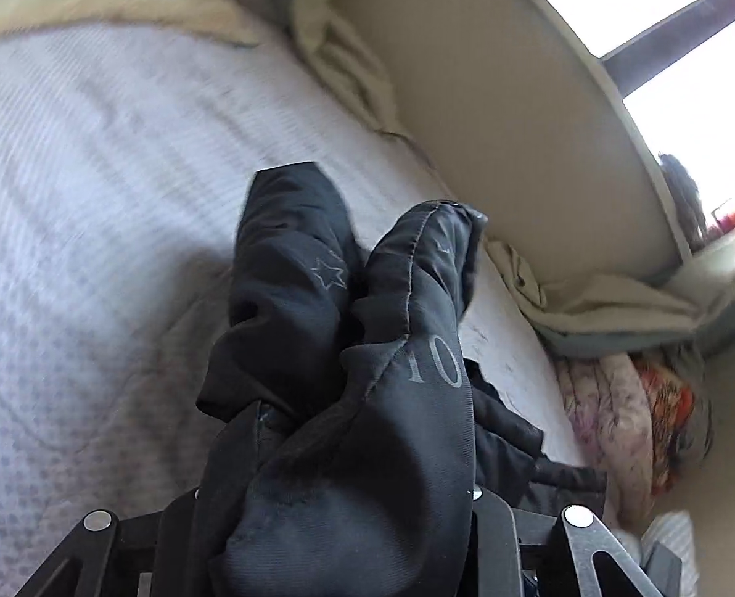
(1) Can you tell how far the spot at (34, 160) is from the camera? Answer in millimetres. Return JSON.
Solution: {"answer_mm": 148}
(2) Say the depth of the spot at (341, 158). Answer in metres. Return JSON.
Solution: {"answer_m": 0.496}
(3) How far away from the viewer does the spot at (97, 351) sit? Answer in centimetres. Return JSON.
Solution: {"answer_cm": 13.9}
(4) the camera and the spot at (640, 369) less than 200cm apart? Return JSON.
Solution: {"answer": true}
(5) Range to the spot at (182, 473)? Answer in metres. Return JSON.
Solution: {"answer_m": 0.144}
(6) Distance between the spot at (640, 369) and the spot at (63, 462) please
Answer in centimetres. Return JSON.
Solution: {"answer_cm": 106.7}
